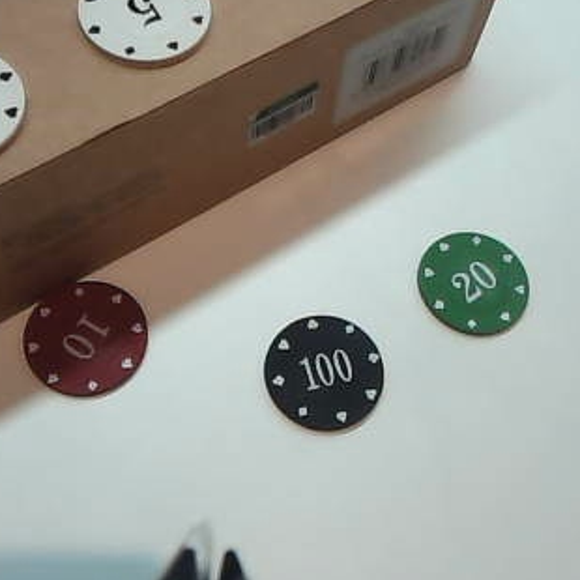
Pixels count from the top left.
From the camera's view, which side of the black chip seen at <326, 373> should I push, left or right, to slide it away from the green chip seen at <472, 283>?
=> right
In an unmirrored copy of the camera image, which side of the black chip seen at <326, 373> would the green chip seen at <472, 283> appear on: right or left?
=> right
